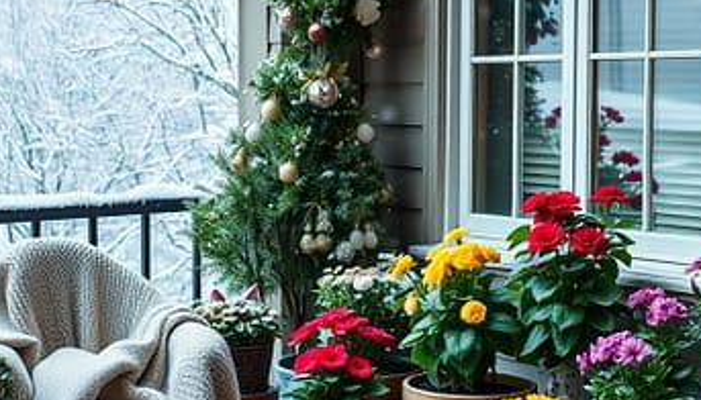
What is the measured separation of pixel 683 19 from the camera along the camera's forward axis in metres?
3.77

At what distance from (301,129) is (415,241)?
1.88 ft

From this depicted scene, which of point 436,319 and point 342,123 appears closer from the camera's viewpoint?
point 436,319

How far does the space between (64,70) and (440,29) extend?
3.09 m

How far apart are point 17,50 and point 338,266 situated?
320 cm

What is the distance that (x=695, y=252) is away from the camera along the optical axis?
3689 mm

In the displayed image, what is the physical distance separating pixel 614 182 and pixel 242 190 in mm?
1172

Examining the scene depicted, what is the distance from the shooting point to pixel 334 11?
4.27 m

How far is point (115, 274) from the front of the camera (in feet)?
11.6

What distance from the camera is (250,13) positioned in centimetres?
475

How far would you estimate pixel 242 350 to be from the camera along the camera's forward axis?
380 centimetres

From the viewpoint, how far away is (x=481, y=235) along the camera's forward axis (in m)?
4.30

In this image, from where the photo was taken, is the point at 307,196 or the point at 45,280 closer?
the point at 45,280

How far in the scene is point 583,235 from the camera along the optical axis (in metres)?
3.42

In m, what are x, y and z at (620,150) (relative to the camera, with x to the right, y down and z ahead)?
(0.79, -0.15, 3.96)

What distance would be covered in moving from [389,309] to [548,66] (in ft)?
3.03

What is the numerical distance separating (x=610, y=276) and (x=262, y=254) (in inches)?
49.6

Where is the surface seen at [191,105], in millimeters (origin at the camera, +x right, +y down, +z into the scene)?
(-857, -510, 7235)

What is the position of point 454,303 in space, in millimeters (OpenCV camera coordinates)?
(279, 277, 3594)

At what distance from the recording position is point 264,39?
4.67m

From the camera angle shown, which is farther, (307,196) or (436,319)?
(307,196)
